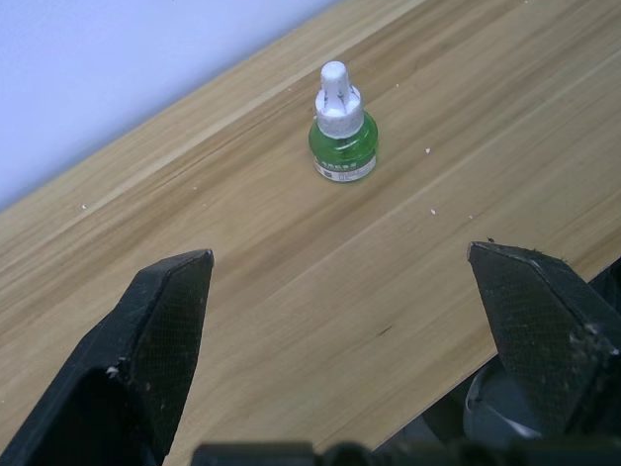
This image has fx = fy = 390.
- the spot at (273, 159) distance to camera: 28 cm
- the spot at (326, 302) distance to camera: 23 cm
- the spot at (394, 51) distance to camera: 30 cm
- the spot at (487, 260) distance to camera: 10 cm
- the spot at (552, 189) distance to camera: 23 cm
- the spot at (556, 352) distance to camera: 7 cm
